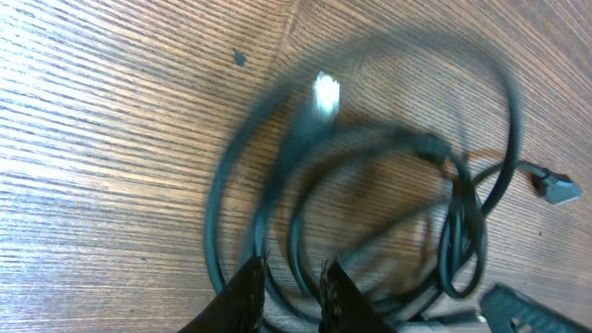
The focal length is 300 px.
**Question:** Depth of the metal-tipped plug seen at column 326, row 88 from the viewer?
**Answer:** 13.2 cm from the camera.

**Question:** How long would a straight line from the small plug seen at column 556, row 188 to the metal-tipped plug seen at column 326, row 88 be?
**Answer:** It's about 21.4 cm.

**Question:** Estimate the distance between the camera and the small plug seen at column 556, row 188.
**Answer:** It's about 22.7 cm away.

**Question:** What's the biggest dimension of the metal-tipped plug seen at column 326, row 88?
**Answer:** close to 1.9 cm

